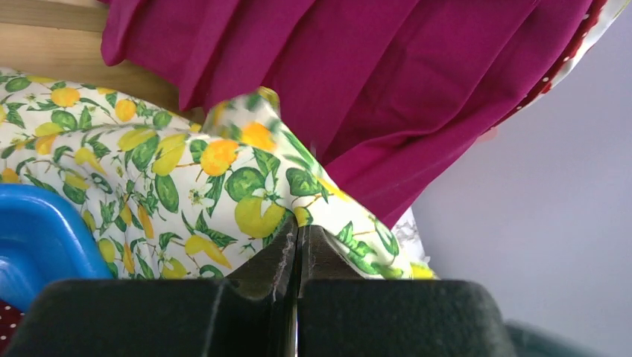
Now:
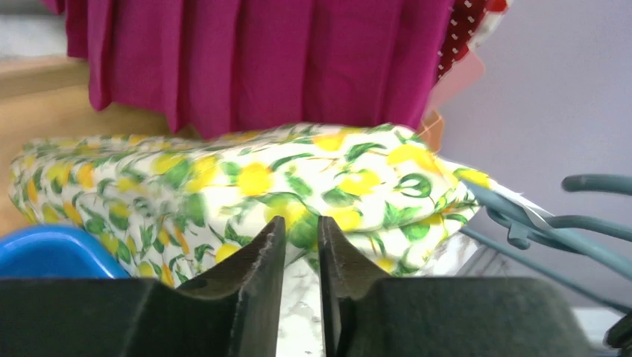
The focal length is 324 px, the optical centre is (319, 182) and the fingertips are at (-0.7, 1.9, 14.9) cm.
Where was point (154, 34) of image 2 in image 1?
[202, 6]
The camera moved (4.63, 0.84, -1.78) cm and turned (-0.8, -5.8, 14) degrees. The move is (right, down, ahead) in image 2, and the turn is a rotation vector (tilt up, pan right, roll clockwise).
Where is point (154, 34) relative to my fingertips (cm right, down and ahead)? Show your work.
In image 1: (202, 6)
Lens distortion: small
Corrected for the turn = (202, 6) rotated by (0.8, 5.8, -14) degrees = (199, 35)
Disparity in x = 199 - 154 = 45 px
Pixels from centre = 199 - 319 = -120 px
Depth = (focal length * move right - pixels from centre * move ahead) / disparity = (324 * 4.63 - (-120) * (-1.78)) / 45 = (1500.12 - 213.6) / 45 = 1286.52 / 45 = 28.6 cm
Right of the camera ~ -14.7 cm
Down from the camera ~ -13.3 cm
Offset = (right, down, depth) - fingertips = (-14.7, -13.3, 28.6) - (-0.7, 1.9, 14.9) = (-14.0, -15.2, 13.7) cm
Is that point where the fingertips would close? no
